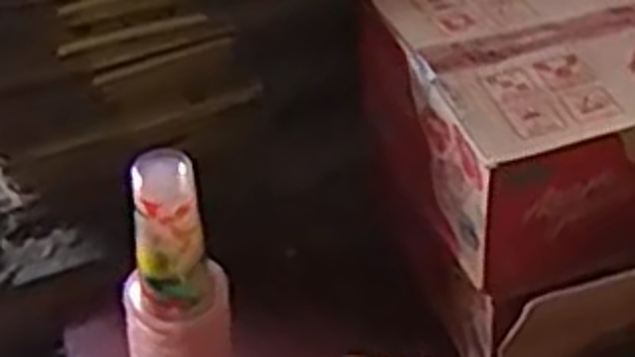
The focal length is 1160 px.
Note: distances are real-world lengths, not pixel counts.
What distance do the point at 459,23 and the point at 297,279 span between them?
32.0 cm

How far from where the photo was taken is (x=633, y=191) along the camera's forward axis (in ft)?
2.786

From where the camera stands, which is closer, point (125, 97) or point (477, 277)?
point (477, 277)

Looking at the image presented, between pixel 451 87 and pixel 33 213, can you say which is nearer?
pixel 451 87

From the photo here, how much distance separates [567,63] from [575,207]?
0.108 meters

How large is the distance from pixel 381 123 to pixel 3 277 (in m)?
0.358

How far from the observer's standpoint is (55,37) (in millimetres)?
971

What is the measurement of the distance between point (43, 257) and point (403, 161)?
0.335 meters

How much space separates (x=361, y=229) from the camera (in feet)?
3.628

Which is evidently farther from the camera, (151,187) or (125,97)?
(125,97)

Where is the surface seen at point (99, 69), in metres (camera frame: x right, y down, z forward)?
(-0.187, -0.094, 1.012)

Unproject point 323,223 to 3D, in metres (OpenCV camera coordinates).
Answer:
(0.006, 0.042, 1.102)

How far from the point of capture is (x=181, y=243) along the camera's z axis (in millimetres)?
800

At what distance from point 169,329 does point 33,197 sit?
0.263 m

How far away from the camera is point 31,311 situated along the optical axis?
3.453 ft

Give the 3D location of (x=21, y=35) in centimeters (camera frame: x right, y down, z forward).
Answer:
(-24.0, -11.7, 96.0)

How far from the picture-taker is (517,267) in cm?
85.1

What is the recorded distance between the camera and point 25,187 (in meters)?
1.036

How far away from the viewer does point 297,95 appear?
1.085 metres

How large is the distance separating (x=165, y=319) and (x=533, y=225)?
0.271 metres

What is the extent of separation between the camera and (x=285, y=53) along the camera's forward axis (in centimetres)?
107.0
